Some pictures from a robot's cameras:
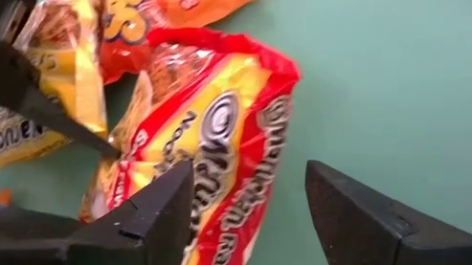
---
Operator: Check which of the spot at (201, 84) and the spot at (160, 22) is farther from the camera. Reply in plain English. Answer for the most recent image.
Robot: The spot at (160, 22) is the more distant one.
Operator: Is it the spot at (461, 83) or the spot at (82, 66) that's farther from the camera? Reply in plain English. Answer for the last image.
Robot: the spot at (82, 66)
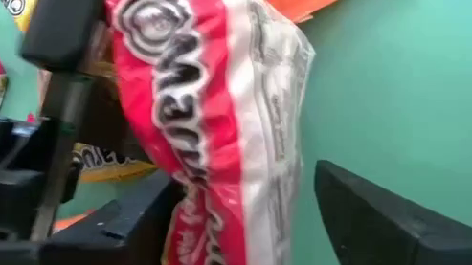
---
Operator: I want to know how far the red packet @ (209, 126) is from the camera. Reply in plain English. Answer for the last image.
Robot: It's 6.8 centimetres away.
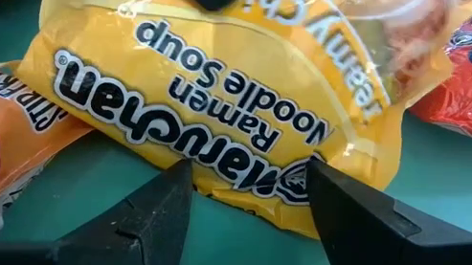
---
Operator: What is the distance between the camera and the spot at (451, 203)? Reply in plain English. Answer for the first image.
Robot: It's about 13.4 centimetres away.
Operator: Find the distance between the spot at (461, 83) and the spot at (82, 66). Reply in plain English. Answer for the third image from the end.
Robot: Around 20.1 centimetres.
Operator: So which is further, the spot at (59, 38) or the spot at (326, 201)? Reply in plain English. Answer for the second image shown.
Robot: Looks like the spot at (59, 38).
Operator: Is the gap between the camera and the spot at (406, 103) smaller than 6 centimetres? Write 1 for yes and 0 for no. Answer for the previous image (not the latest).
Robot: 0
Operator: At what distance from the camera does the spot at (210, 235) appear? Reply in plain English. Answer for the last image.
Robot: Looks like 10.1 centimetres.
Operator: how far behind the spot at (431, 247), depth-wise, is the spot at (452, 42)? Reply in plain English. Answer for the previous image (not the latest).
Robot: The spot at (452, 42) is farther by 6.6 centimetres.
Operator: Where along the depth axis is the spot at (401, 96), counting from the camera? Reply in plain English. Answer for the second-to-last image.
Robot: I'd estimate 13.2 centimetres.
